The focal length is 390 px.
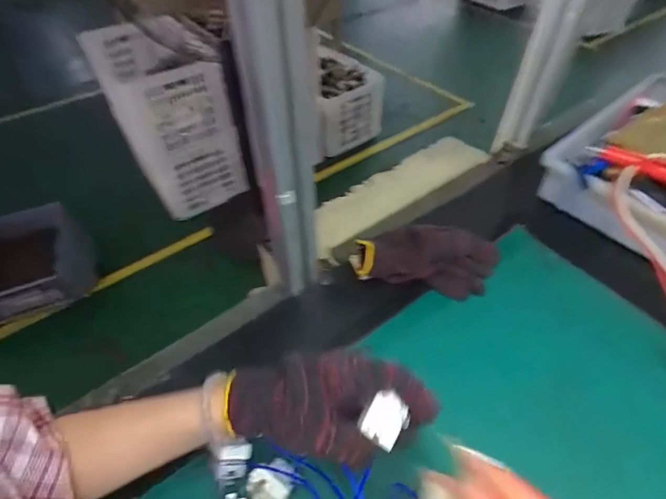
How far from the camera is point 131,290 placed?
167.0cm

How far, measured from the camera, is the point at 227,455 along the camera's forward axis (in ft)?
1.160

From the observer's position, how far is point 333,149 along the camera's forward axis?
6.390 feet

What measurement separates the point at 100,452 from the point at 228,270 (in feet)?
4.574

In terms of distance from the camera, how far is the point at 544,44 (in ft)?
1.957

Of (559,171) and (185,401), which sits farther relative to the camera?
(559,171)

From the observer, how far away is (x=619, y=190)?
529 millimetres

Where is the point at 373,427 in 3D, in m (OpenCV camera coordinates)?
(0.030, 0.134, 0.294)

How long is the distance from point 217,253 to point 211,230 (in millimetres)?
101

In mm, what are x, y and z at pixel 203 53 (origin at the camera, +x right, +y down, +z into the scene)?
(-379, -572, 1146)

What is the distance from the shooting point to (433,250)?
48.7 cm

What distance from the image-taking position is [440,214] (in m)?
0.614

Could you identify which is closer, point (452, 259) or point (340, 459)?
point (340, 459)

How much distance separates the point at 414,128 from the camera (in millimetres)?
2073

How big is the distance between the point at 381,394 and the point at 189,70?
1308 mm

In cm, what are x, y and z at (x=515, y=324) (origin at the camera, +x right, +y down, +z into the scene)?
(22.9, 9.4, 49.3)

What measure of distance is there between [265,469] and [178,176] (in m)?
1.308

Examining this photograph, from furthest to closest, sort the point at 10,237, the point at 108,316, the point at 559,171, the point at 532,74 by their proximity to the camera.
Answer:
the point at 108,316 > the point at 10,237 > the point at 532,74 > the point at 559,171

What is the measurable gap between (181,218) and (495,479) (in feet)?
5.263

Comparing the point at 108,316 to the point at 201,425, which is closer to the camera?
the point at 201,425

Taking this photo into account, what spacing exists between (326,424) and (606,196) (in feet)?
1.614

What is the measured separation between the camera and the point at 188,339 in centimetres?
46.9

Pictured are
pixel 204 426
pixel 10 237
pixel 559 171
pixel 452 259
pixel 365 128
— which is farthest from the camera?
pixel 365 128
